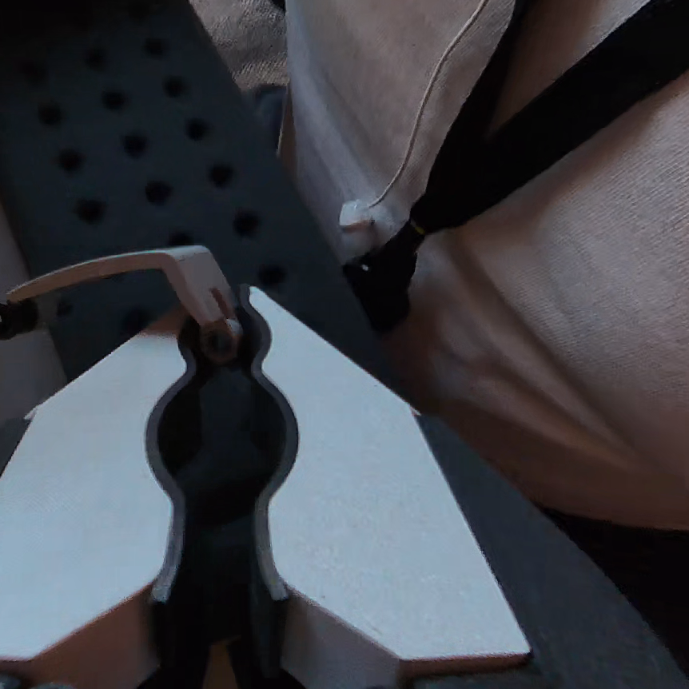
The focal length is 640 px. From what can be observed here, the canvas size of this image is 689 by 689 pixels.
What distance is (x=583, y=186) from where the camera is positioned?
0.171 m

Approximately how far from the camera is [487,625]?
0.230 ft

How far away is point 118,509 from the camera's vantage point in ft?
0.251

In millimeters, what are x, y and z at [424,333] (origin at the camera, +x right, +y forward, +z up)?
(26, 242, 4)

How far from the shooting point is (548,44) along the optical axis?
6.64 inches

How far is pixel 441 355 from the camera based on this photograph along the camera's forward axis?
240mm

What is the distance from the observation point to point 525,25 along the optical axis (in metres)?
0.173

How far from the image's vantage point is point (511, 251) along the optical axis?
0.640 feet

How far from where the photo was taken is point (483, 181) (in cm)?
19.1

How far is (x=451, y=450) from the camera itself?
9.3 centimetres
